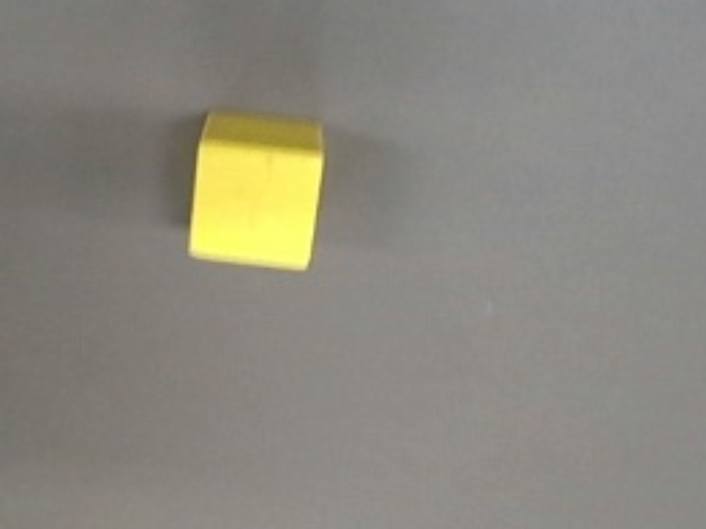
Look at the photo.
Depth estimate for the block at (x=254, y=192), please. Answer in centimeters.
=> 41.9 cm
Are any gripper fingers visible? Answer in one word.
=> No
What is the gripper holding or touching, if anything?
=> No gripper is visible in the photo, so nothing can be seen being held or touched.
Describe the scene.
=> A single yellow block sits on a plain gray surface, left of center in the upper half of the view. Soft shadows fall on either side of it. The rest of the surface is mostly empty.
